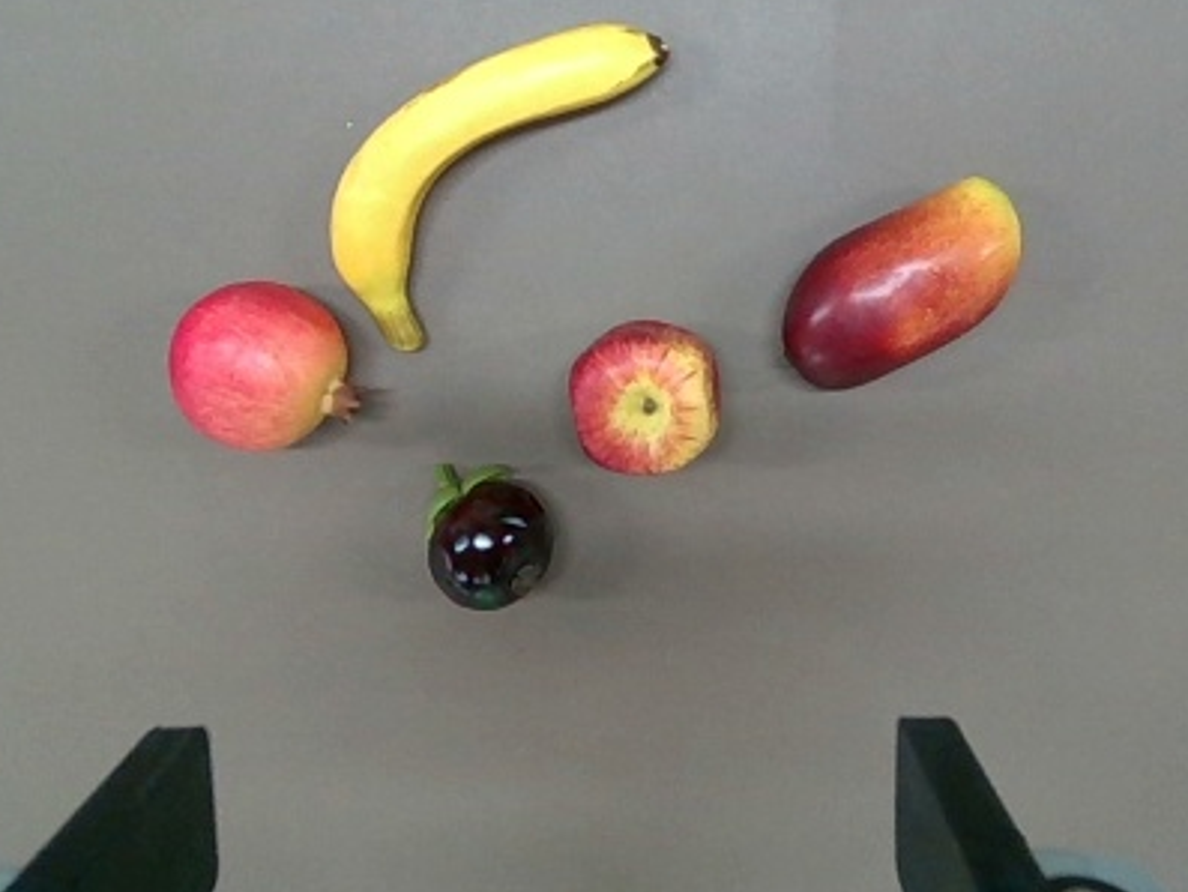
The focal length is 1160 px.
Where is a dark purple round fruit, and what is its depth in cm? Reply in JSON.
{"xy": [489, 537], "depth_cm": 52.9}
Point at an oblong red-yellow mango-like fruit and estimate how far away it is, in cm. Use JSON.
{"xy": [920, 273], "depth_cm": 50.1}
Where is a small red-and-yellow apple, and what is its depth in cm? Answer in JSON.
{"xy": [641, 384], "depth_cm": 50.5}
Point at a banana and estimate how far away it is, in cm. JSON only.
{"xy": [576, 70], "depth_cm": 51.8}
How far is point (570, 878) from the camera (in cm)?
60.7
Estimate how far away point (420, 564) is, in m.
0.585
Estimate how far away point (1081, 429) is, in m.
0.563
